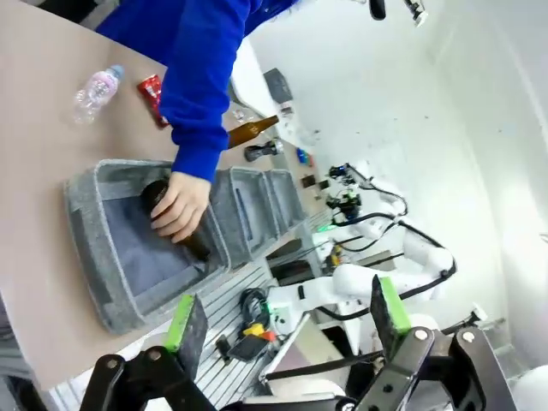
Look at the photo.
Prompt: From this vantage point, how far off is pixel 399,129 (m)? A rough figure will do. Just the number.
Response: 3.38

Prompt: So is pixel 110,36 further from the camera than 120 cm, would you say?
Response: no

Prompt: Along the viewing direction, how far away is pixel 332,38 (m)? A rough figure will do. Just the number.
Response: 2.63

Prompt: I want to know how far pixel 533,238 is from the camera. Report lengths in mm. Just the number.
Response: 2187

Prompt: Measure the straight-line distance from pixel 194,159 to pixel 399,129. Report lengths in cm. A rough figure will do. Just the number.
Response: 341

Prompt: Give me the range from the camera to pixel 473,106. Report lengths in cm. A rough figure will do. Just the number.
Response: 263

